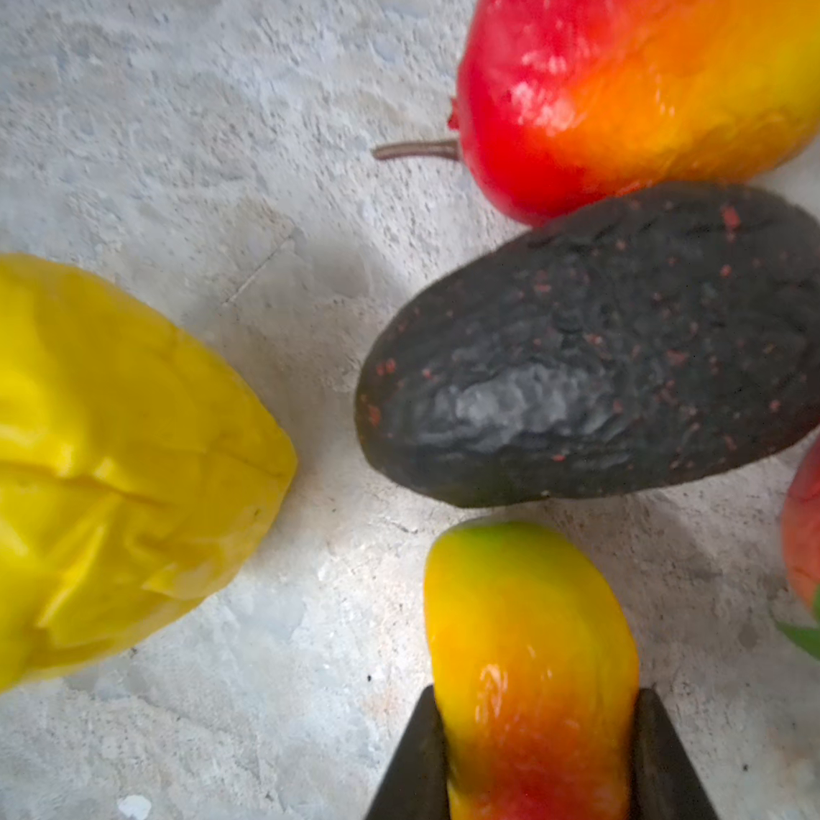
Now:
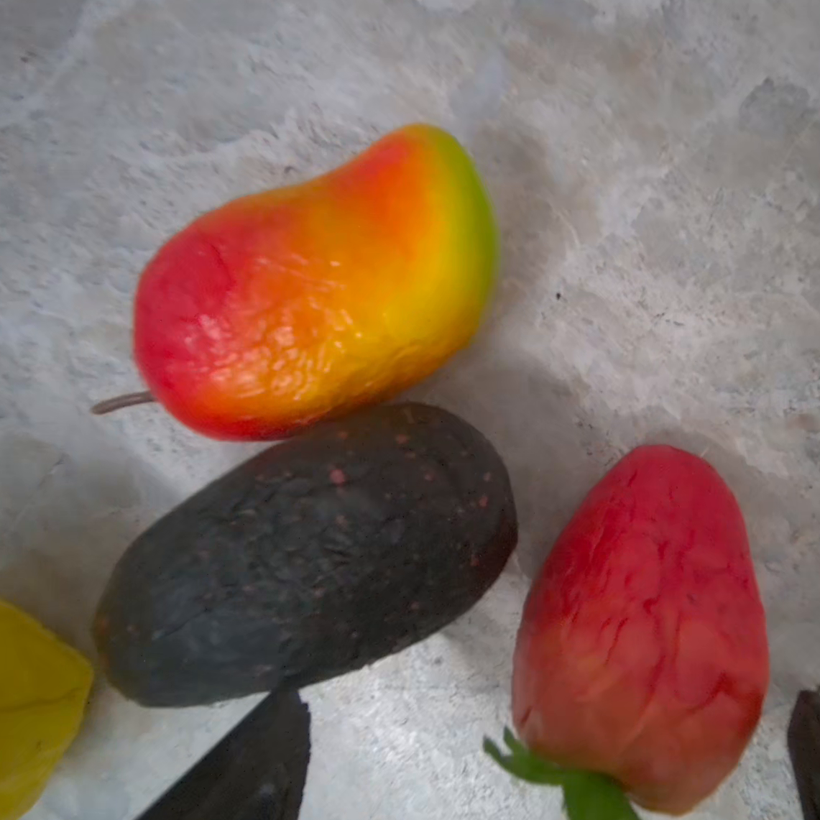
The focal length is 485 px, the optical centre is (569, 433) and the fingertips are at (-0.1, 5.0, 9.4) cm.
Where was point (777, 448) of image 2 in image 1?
out of view
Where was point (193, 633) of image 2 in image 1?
[505, 386]
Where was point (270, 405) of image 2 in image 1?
[614, 148]
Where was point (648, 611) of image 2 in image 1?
out of view
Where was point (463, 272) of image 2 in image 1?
out of view
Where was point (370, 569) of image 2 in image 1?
[748, 340]
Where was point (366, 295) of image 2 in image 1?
[766, 23]
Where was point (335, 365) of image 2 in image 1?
[702, 110]
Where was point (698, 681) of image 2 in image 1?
out of view
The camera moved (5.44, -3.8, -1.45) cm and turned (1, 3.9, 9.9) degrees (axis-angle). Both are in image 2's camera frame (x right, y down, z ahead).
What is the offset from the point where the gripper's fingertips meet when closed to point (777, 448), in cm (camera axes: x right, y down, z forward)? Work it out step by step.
In image 1: out of view, so can't triangulate
Depth ≈ 13.6 cm
Right of the camera = (x - centre x) · depth / focal length = (777 - 569) · 13.6 / 485 = 5.8 cm
Down from the camera = (y - centre y) · depth / focal length = (448 - 433) · 13.6 / 485 = 0.4 cm
From the fingertips = (right, down, depth) - fingertips = (5.8, 0.4, 13.6) - (-0.1, 5.0, 9.4) = (5.9, -4.6, 4.2) cm
Between the fingers? no
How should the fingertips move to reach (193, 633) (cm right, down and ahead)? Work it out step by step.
In image 1: (505, 386)
Lens distortion: small
Corrected for the turn = (505, 386) rotated by (-1, -3.9, -9.9) degrees = (465, 409)
Disparity in x = 465 - 193 = 272 px
Pixels from centre = 465 - 569 = -104 px
Depth = (focal length · move right - pixels from centre · move ahead) / disparity = (485 · 5.44 - (-104) · (-1.45)) / 272 = (2638.4 - 150.8) / 272 = 2487.6 / 272 = 9.1 cm
Right of the camera ≈ -7.1 cm
Down from the camera ≈ 3.5 cm
From the fingertips = (right, down, depth) - fingertips = (-7.1, 3.5, 9.1) - (-0.1, 5.0, 9.4) = (-7.0, -1.5, -0.3) cm
Between the fingers? no
